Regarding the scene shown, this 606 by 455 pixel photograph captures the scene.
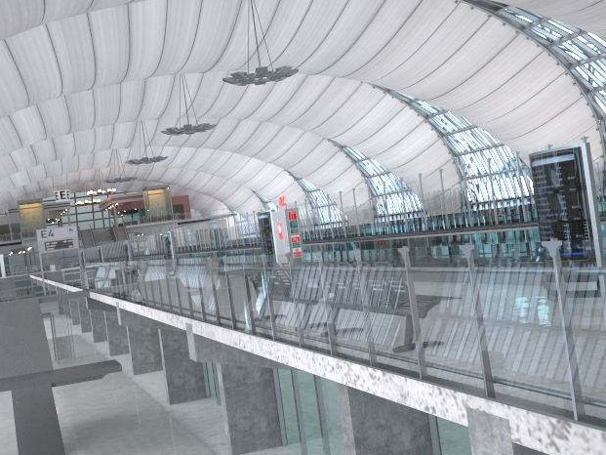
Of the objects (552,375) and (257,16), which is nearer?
(552,375)

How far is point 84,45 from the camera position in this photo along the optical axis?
45220mm

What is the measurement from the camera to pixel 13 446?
30.1 meters

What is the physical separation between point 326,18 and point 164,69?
33.8 feet

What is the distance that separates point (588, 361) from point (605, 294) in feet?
1.44

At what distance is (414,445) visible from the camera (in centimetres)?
1649

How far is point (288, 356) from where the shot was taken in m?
10.1

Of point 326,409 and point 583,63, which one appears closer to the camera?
point 326,409

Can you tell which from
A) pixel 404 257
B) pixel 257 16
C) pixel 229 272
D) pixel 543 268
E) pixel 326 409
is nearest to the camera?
pixel 543 268

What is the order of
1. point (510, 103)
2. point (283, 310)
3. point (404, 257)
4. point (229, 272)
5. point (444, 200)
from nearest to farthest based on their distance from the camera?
1. point (404, 257)
2. point (283, 310)
3. point (229, 272)
4. point (444, 200)
5. point (510, 103)

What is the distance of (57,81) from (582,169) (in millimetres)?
41612

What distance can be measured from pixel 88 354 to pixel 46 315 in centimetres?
455

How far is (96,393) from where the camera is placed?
3932cm

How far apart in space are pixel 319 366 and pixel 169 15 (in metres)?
39.3

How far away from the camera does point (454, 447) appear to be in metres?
15.9

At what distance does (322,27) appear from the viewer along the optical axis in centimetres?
5005

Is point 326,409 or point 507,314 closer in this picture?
point 507,314

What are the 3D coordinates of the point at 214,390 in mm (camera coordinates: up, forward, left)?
(-6427, 34193, 3520)

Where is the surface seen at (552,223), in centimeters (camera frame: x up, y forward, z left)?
(5, 1075, -306)

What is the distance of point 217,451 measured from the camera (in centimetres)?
2630

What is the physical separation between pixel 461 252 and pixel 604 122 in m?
54.2

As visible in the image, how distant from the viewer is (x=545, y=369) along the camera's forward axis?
17.4 feet

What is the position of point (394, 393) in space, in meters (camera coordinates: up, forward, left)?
(-1.42, 7.44, -0.78)
